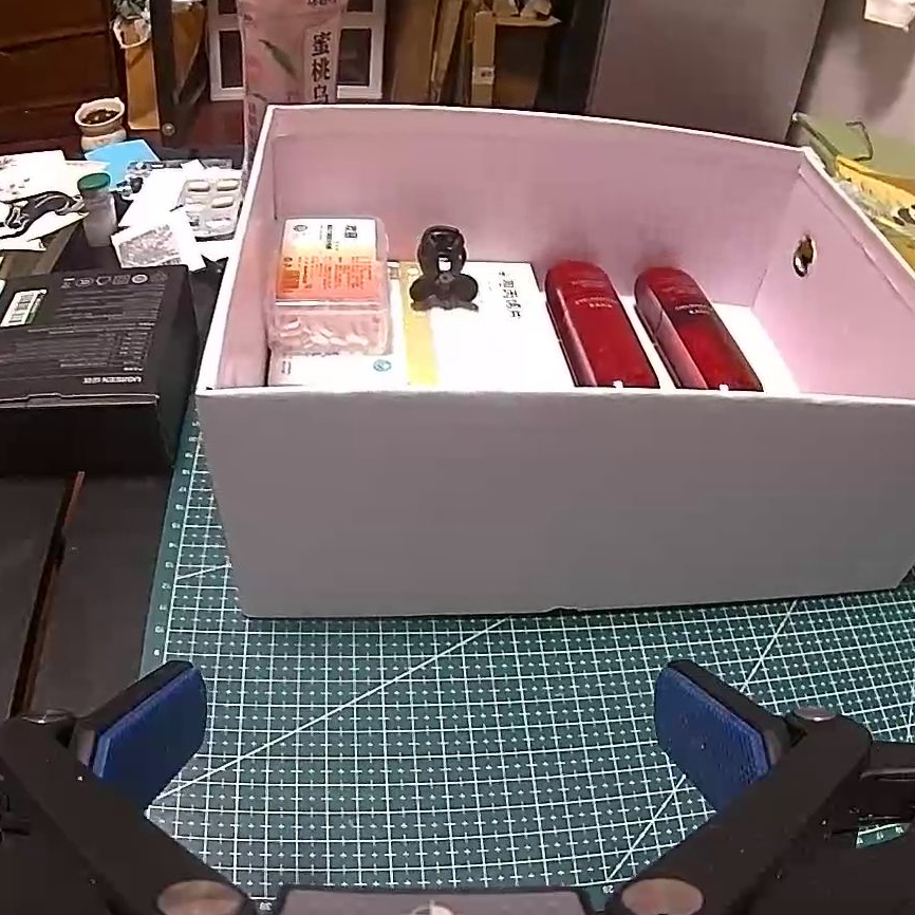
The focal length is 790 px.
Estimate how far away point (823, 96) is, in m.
1.531
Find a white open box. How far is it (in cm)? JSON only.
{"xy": [574, 490], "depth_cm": 24.4}
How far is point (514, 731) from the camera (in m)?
0.265
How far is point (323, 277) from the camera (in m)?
0.347
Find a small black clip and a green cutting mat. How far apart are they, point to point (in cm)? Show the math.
Small black clip: pixel (444, 268), depth ~ 37.5 cm
Green cutting mat: pixel (489, 723), depth ~ 26.7 cm
Difference across the image ~ 19.0 cm
Depth difference = 37.5 - 26.7 = 10.8 cm
Total distance = sqrt(difference across the image**2 + depth difference**2) = sqrt(19.0**2 + 10.8**2) = 21.9 cm
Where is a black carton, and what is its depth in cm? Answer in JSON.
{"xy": [77, 363], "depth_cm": 31.1}
